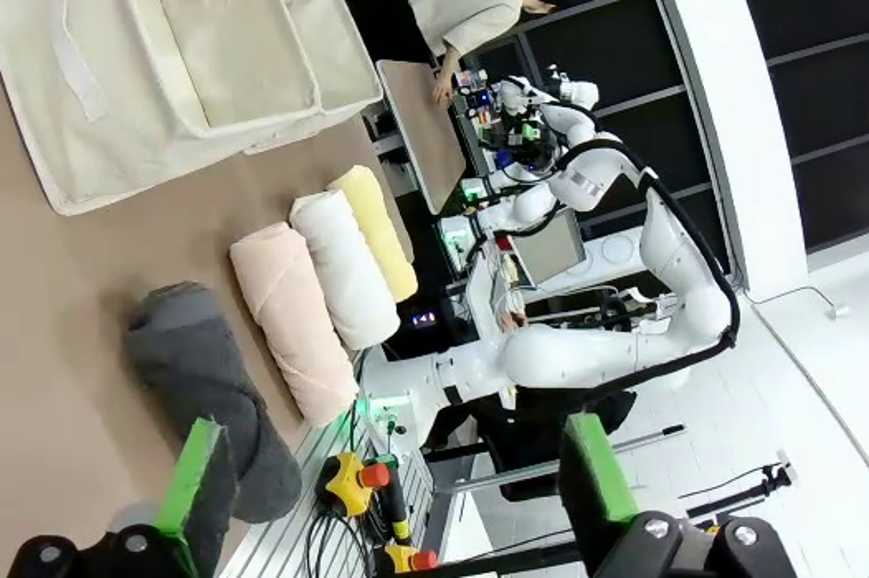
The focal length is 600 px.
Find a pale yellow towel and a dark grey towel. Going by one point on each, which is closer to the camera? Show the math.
Pale yellow towel: at (369, 190), depth ≈ 89.9 cm
Dark grey towel: at (182, 349), depth ≈ 41.0 cm
Compare the depths: 41.0 < 89.9
Closer to the camera: dark grey towel
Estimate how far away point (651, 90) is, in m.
4.06
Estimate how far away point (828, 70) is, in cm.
344.4
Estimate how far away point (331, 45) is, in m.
0.88
